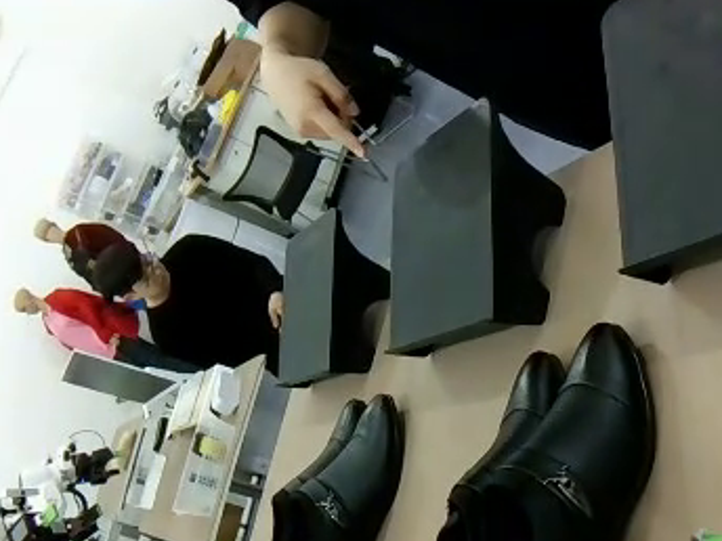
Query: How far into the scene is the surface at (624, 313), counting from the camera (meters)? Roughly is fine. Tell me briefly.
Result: Measured from the camera, the surface at (624, 313) is 0.6 meters away.
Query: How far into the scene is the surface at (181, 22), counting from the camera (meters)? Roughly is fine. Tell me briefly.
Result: Measured from the camera, the surface at (181, 22) is 5.7 meters away.
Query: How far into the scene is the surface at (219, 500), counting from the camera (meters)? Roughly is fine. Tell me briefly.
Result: Measured from the camera, the surface at (219, 500) is 2.1 meters away.
